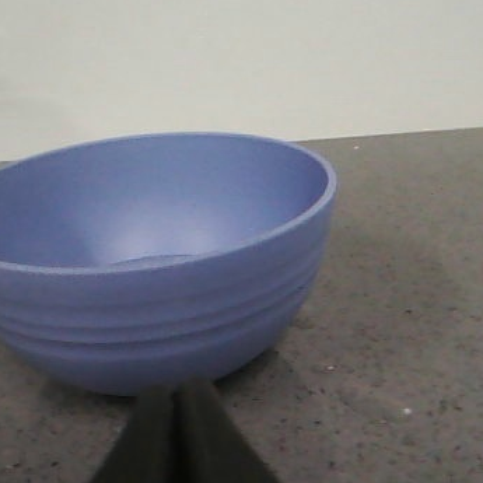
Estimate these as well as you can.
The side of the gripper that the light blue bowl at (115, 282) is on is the left.
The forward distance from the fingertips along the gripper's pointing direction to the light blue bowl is 8.3 cm.
